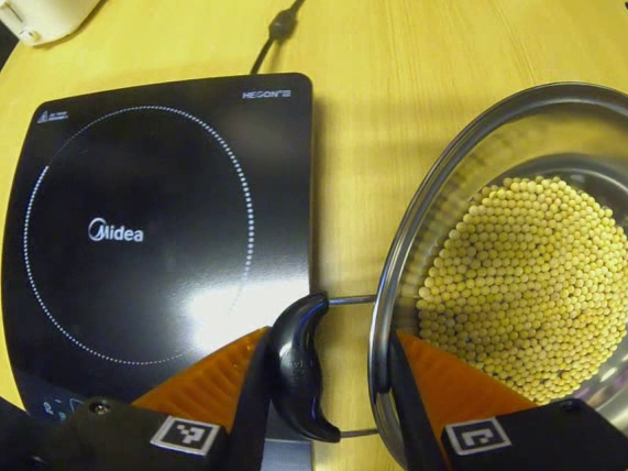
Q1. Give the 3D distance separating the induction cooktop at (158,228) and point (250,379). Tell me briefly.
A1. 14.2 centimetres

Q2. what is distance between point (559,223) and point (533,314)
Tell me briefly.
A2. Straight line: 7.3 centimetres.

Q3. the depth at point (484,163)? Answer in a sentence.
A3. The camera is 17.6 centimetres from point (484,163).

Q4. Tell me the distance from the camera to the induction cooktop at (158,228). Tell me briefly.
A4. 21.4 centimetres, roughly.

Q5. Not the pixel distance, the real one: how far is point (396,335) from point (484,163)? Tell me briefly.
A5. Around 11.6 centimetres, point to point.

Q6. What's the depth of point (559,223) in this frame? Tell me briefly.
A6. 20.3 centimetres from the camera.

